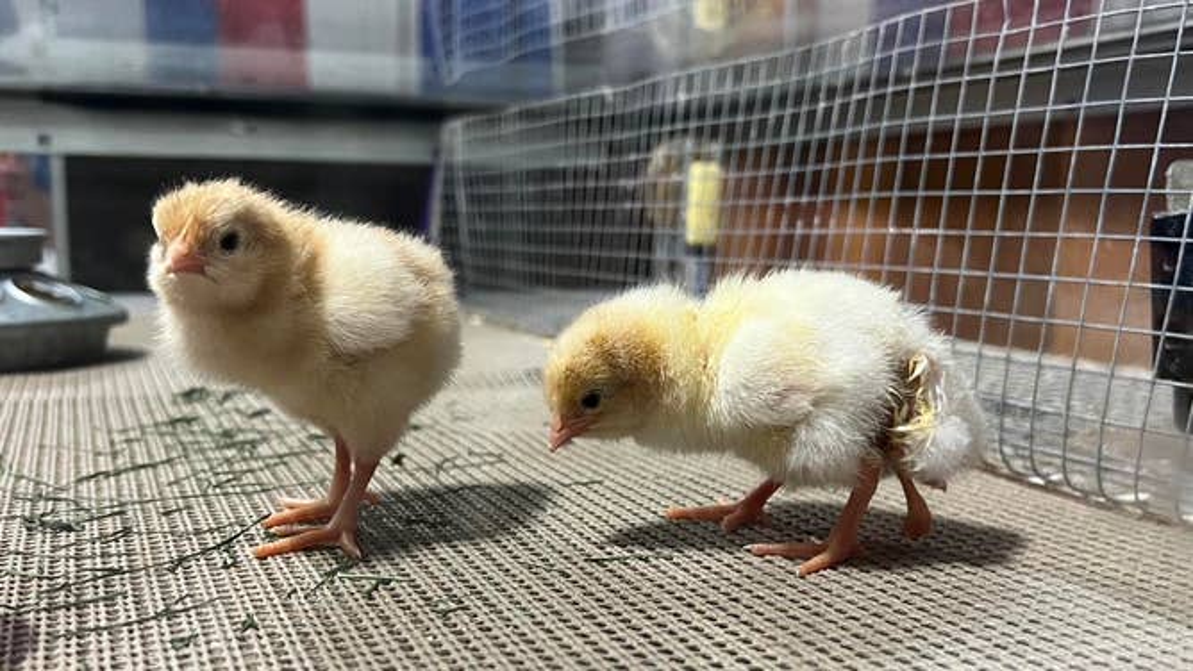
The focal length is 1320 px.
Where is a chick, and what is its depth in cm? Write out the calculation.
Position in the image: (774, 391)
Edge pixels: (552, 356), (981, 427)
Apparent size = √((981 − 552)² + (427 − 356)²) = 435 px
True size ≈ 9.0 cm
Distance = focal length × true size / apparent size = 1320 × 9.0 / 435 = 27.3 cm
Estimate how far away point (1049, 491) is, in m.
0.326
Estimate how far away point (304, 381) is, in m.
0.271
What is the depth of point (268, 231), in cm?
27.0
